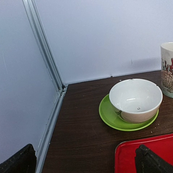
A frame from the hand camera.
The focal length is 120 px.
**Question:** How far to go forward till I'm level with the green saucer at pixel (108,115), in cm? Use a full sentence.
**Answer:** Looking down the gripper's axis, the fingertips are behind the green saucer at pixel (108,115) by 17.5 centimeters.

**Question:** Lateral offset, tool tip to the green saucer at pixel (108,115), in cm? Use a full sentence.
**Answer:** Measured sideways from the fingers, the position of the green saucer at pixel (108,115) is 5.7 centimeters right.

